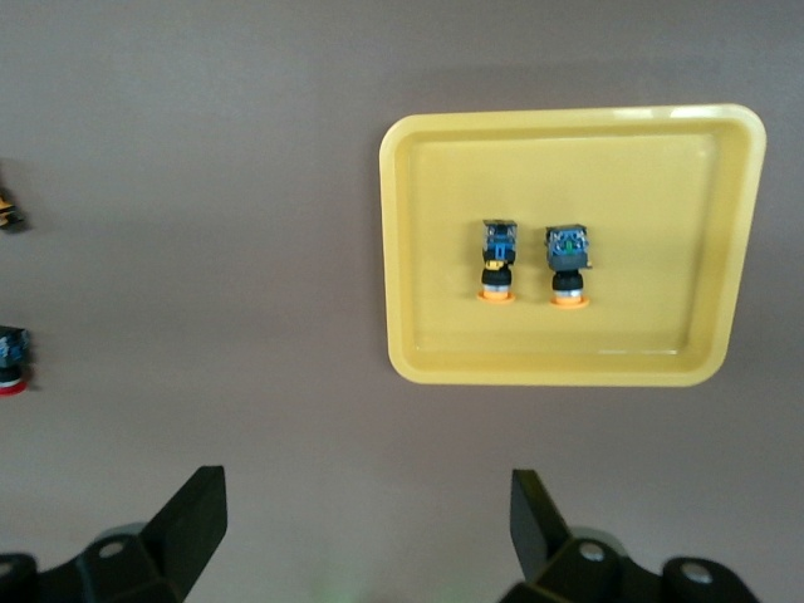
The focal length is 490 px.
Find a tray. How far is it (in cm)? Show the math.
Position in the image: (660, 181)
Edge pixels: (385, 254), (746, 243)
Size in pixels = √((746 − 385)² + (254 − 243)²) = 361 px
True size ≈ 33.0 cm
Distance from the camera = focal length × true size / size in pixels = 490 × 33.0 / 361 = 44.8 cm
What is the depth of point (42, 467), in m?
0.632
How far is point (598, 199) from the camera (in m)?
0.461
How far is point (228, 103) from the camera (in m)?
0.467
